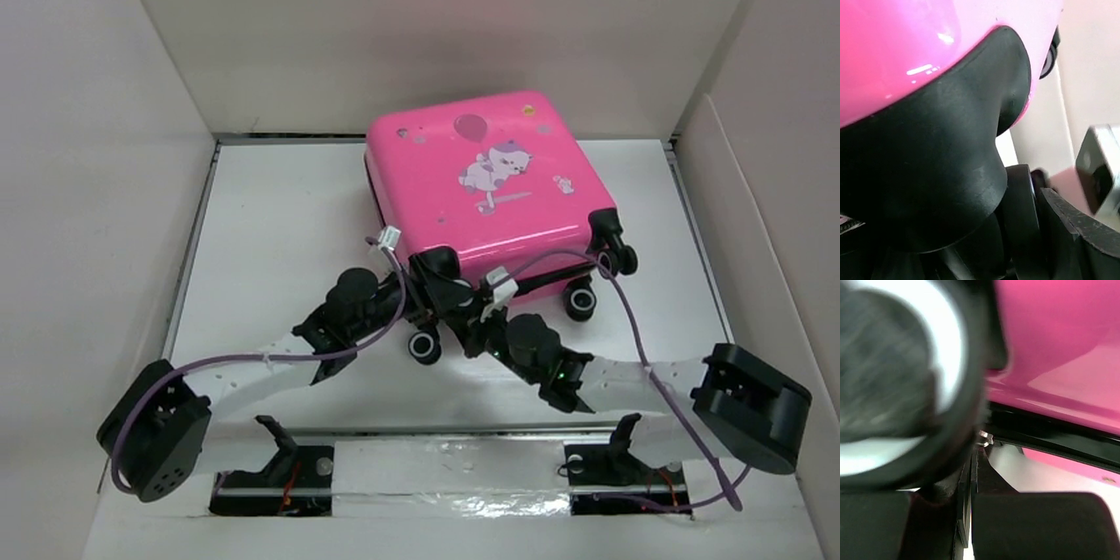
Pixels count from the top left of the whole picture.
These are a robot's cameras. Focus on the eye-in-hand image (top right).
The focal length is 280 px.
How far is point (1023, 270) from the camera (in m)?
0.115
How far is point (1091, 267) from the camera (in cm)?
6.5
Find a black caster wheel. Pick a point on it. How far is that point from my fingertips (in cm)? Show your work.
Where the fingertips would meet: at (986, 193), depth ≈ 14.9 cm
Black caster wheel: at (1020, 231), depth ≈ 11.3 cm
Ahead = object depth − fingertip depth = 11.3 − 14.9 = -3.6 cm
Right of the fingertips ≈ 1.5 cm
Down from the fingertips ≈ 1.1 cm
Total distance = √(ahead² + right² + down²) = √((-3.6)² + 1.5² + 1.1²) = 4.1 cm
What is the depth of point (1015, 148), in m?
0.766
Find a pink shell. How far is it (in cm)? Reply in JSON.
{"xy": [873, 51], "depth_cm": 5.4}
